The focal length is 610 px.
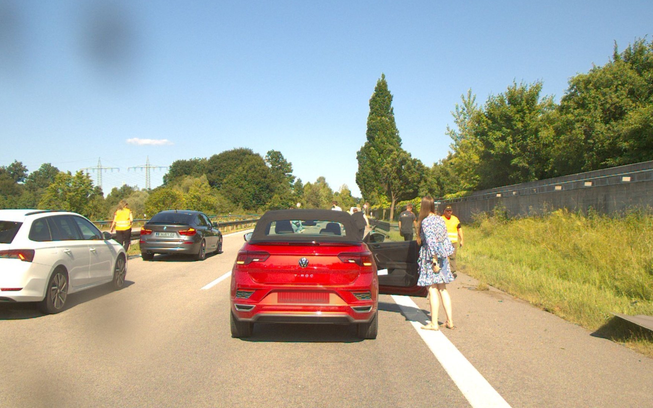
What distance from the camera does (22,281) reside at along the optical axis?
26.8ft

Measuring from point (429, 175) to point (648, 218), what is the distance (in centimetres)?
3694

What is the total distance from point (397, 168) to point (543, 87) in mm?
26098

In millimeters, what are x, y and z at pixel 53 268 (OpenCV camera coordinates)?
(-3920, 876, 8807)

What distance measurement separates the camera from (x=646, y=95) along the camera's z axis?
2098cm

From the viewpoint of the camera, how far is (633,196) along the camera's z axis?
17.3 m

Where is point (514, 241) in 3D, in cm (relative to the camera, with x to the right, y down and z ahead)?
(700, 131, 2264)

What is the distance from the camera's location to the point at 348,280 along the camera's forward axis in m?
6.86

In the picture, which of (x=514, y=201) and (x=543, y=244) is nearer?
(x=543, y=244)

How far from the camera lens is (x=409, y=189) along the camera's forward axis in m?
53.3

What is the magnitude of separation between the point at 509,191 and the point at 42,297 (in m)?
23.9

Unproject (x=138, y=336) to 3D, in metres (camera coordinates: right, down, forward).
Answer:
(-2.28, 1.54, 7.43)

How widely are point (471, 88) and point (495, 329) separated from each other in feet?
123

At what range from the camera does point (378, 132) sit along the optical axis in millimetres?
64004

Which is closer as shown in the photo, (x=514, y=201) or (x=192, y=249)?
(x=192, y=249)

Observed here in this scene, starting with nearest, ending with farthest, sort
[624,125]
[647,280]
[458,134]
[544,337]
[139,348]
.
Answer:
[139,348]
[544,337]
[647,280]
[624,125]
[458,134]

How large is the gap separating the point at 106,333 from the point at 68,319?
3.93ft

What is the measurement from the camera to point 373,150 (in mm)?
64050

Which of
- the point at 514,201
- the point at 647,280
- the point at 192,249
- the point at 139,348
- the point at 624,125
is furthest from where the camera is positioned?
the point at 514,201

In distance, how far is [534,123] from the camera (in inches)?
1133

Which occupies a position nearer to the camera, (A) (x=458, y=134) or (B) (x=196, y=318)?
(B) (x=196, y=318)

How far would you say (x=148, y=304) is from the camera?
391 inches

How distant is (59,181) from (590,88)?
62933 mm
